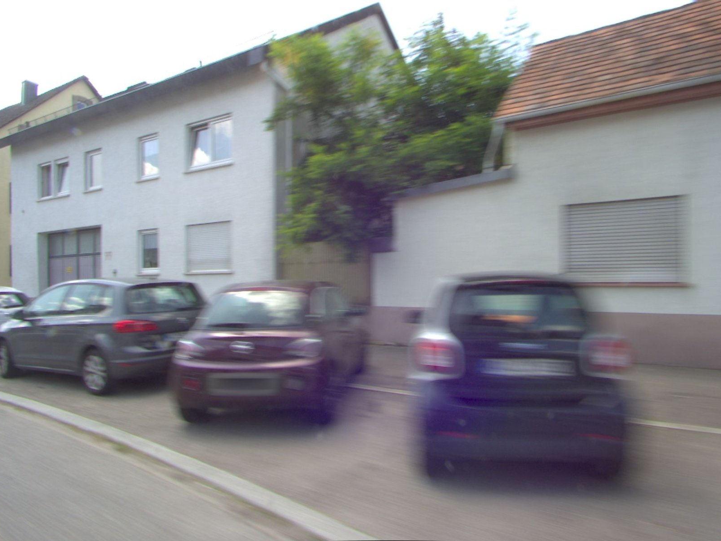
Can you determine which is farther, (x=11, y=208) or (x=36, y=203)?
(x=11, y=208)

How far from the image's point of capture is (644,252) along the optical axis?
23.3 ft

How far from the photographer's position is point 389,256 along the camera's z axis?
384 inches

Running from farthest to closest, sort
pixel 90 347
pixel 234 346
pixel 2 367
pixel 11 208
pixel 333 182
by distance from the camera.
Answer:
pixel 11 208, pixel 333 182, pixel 2 367, pixel 90 347, pixel 234 346

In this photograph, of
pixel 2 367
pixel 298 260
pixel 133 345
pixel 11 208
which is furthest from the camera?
pixel 11 208

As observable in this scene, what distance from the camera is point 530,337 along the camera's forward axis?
3.08 m

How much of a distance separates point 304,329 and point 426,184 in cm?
560

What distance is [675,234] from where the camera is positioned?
22.6 ft

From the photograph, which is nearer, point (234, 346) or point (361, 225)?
point (234, 346)

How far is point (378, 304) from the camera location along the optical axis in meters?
9.87

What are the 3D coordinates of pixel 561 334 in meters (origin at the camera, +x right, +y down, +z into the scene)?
(1.38, 0.42, 2.95)

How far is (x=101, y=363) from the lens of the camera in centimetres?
616

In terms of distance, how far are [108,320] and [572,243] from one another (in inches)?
291

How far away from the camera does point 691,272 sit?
670 centimetres

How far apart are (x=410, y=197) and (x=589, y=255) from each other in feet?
12.2

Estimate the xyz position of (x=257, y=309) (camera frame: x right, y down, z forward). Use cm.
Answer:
(-120, 45, 530)

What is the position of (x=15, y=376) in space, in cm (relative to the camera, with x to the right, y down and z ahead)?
(-555, 165, 745)

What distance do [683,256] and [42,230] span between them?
69.4 ft

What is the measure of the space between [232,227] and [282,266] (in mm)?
1950

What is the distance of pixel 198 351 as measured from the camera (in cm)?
460

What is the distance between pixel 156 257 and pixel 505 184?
11455 mm

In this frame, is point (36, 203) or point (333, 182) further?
point (36, 203)

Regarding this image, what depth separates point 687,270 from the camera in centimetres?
673
